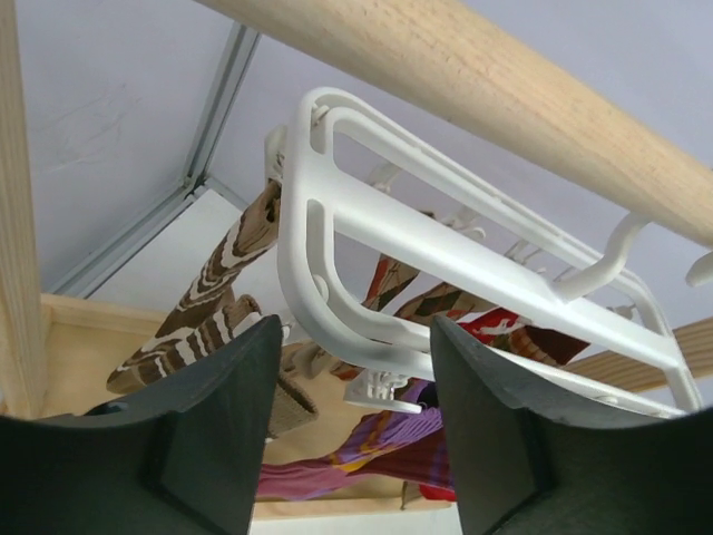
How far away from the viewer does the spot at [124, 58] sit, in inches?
16.9
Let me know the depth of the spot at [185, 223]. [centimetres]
71.0
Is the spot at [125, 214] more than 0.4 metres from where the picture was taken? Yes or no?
Yes
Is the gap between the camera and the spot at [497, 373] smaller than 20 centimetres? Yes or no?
Yes
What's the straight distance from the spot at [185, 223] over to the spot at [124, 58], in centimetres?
31.3
